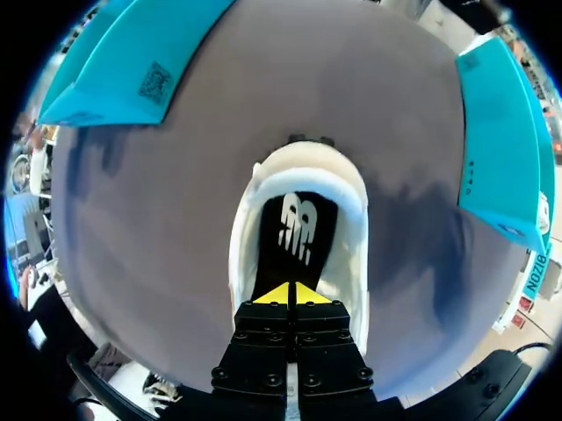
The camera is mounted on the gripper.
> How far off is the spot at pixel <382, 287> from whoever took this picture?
20.6 centimetres
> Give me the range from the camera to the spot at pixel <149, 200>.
18.0 centimetres
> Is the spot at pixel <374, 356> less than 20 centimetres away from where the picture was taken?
nope
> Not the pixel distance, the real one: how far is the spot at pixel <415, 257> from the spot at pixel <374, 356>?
20.1 centimetres
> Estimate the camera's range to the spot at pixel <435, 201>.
18.6 centimetres
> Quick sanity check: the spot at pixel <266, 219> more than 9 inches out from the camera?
nope
